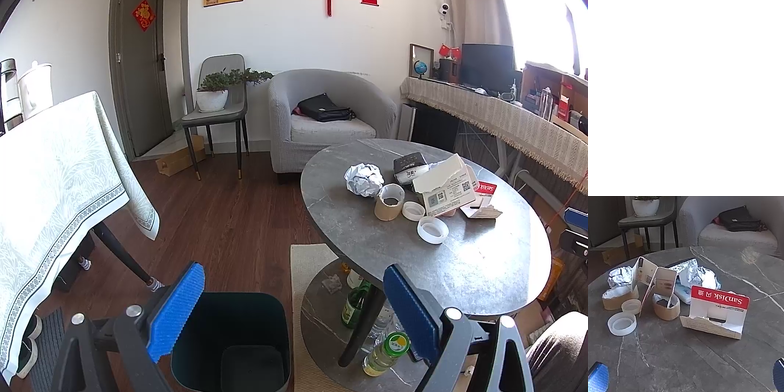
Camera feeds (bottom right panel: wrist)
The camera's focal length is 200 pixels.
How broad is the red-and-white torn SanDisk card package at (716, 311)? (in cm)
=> The red-and-white torn SanDisk card package at (716, 311): about 7.4 centimeters.
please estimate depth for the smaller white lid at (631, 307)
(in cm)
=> It's about 30.6 centimeters away.
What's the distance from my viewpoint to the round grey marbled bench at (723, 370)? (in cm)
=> I'd estimate 20.6 centimeters.
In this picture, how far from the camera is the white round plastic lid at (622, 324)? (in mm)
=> About 274 millimeters from the camera.
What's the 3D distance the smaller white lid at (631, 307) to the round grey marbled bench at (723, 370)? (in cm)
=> About 17.4 centimeters apart.
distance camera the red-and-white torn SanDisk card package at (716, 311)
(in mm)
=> Maybe 265 millimeters.
